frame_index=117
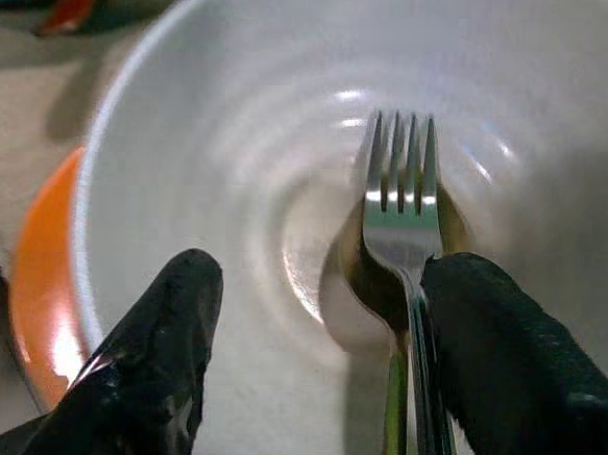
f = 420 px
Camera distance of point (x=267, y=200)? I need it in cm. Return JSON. {"estimate_cm": 14.6}
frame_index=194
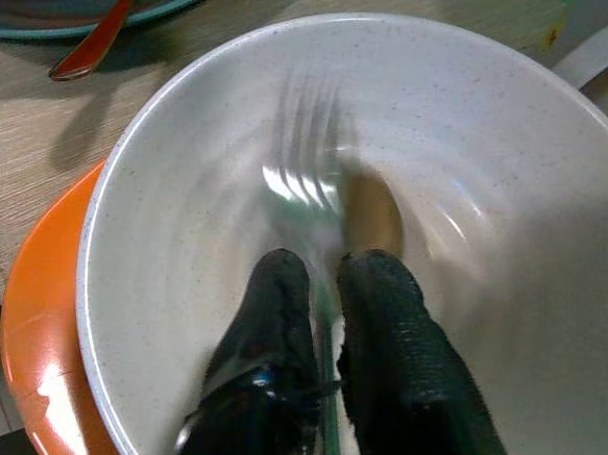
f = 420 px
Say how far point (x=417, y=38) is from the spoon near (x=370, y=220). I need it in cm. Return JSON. {"estimate_cm": 5.9}
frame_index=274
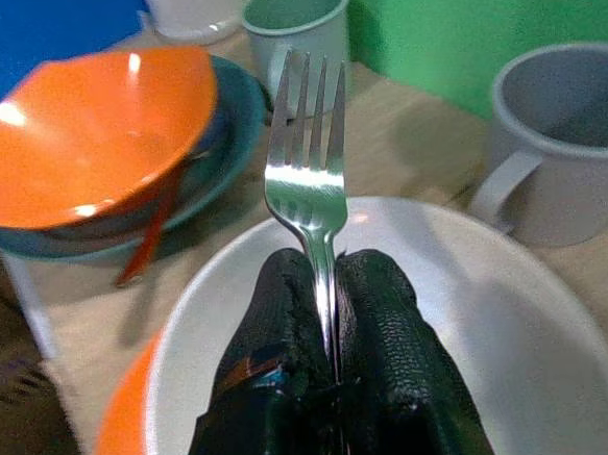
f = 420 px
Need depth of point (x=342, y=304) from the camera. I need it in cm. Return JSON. {"estimate_cm": 8.3}
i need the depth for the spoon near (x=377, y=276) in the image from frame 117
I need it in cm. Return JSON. {"estimate_cm": 13.8}
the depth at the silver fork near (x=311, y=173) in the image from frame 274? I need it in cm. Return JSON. {"estimate_cm": 12.9}
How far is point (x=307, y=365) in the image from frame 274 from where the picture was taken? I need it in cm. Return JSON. {"estimate_cm": 6.4}
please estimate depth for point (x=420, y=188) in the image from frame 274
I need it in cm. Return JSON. {"estimate_cm": 28.2}
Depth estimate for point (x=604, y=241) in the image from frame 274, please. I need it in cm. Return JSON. {"estimate_cm": 24.0}
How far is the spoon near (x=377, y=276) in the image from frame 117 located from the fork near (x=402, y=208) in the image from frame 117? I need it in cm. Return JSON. {"estimate_cm": 2.5}
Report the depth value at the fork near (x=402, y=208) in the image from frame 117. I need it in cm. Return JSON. {"estimate_cm": 14.3}
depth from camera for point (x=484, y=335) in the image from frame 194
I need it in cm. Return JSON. {"estimate_cm": 13.9}
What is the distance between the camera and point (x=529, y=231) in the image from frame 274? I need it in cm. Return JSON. {"estimate_cm": 23.3}
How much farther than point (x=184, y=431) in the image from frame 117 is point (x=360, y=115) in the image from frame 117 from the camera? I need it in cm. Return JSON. {"estimate_cm": 8.2}
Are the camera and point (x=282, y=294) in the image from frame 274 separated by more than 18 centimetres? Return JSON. {"estimate": false}
